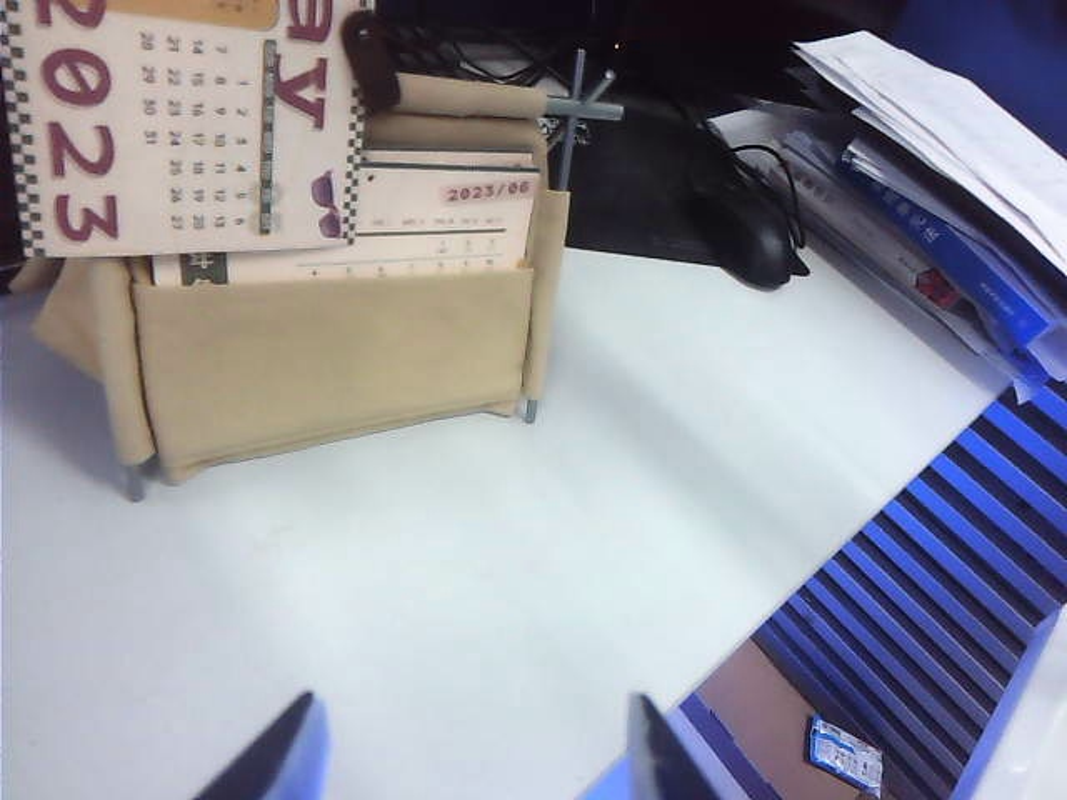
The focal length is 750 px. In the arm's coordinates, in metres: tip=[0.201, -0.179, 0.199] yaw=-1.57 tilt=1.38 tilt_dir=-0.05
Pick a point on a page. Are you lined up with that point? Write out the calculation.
Page: at (185, 117)
Going straight down, the gripper lands: below the image
Gap right in the image: about -0.106 m
Gap up in the image: about 0.197 m
Image right, in the arm's axes = (cos(yaw), sin(yaw)) = (cos(-1.57), sin(-1.57)) = (0.001, -1.000)
Image up, in the arm's axes = (-sin(yaw), cos(yaw)) = (1.000, 0.001)
Move = gap right * image right + gap up * image up = -0.106 * (0.001, -1.000) + 0.197 * (1.000, 0.001) = (0.197, 0.106) m
Target = tip + move = (0.201, -0.179) + (0.197, 0.106) = (0.398, -0.073) m
Distance to move = sqrt(0.197^2 + 0.106^2) = 0.224 m
Lined up (within 0.02 m)? 0.224 >= 0.02, so no
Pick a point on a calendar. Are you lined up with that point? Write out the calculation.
Calendar: at (384, 254)
Going straight down, the gripper lands: below the image
Gap right in the image: about -0.042 m
Gap up in the image: about 0.239 m
Image right, in the arm's axes = (cos(yaw), sin(yaw)) = (cos(-1.57), sin(-1.57)) = (0.001, -1.000)
Image up, in the arm's axes = (-sin(yaw), cos(yaw)) = (1.000, 0.001)
Move = gap right * image right + gap up * image up = -0.042 * (0.001, -1.000) + 0.239 * (1.000, 0.001) = (0.239, 0.042) m
Target = tip + move = (0.201, -0.179) + (0.239, 0.042) = (0.440, -0.137) m
Distance to move = sqrt(0.239^2 + 0.042^2) = 0.243 m
Lined up (within 0.02 m)? 0.243 >= 0.02, so no
